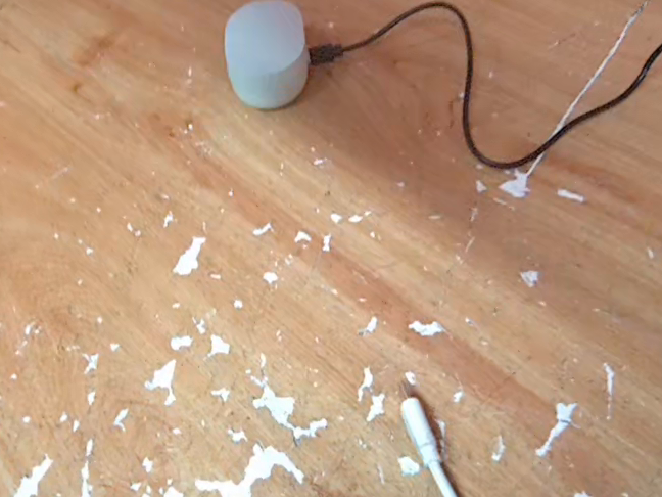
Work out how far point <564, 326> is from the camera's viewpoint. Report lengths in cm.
26.1 cm, roughly.
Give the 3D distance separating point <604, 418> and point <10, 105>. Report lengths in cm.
My estimate is 32.4 cm.
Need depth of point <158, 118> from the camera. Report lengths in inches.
13.7 in.
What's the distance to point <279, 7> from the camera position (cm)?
I'd estimate 35.4 cm.
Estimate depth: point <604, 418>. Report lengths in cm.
Around 24.0 cm.
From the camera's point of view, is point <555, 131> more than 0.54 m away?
No
